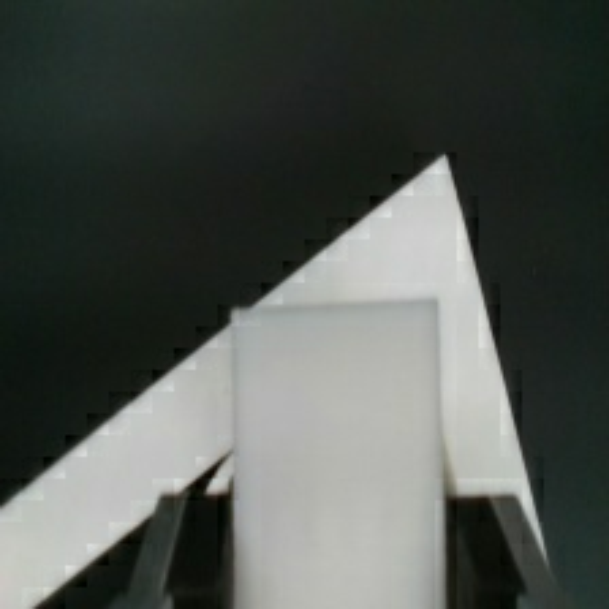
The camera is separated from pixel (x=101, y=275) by 16.3 cm.
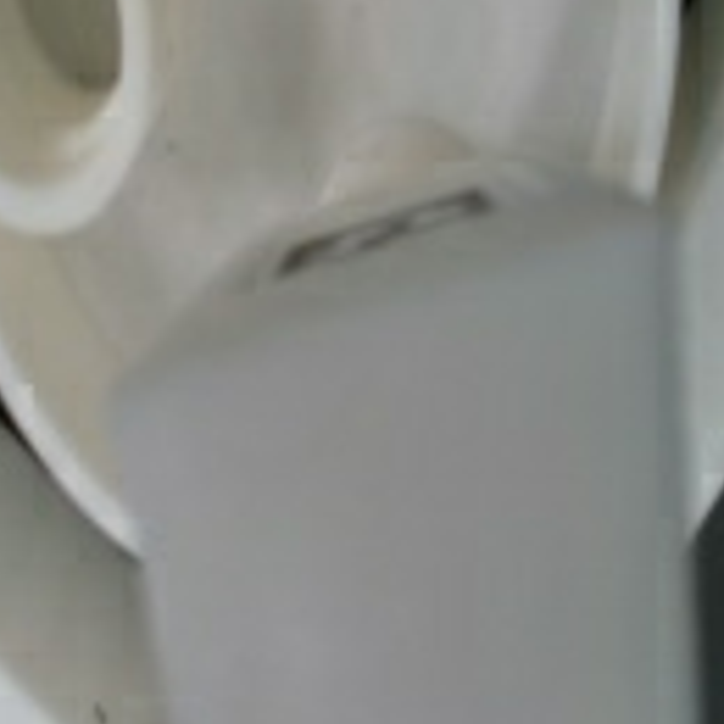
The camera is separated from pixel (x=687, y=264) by 11.6 cm.
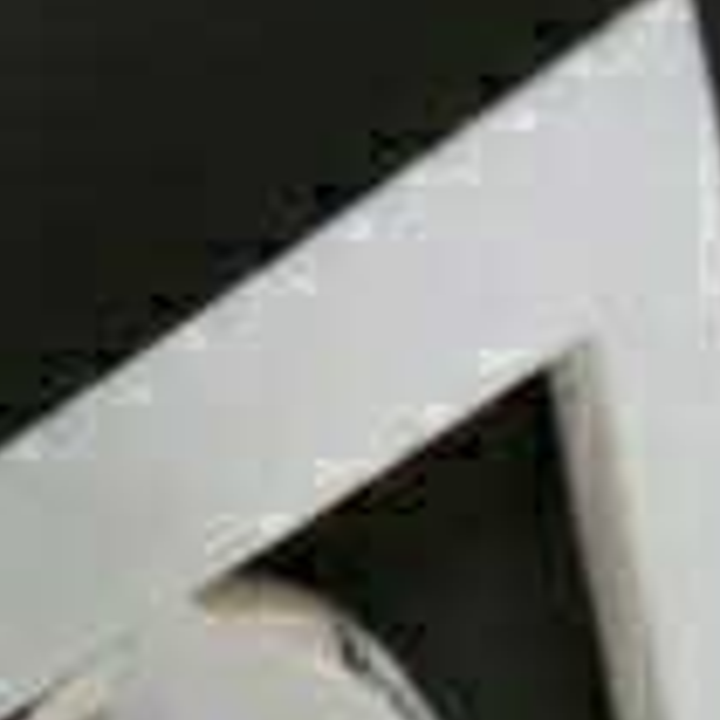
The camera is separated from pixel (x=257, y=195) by 17.9 cm.
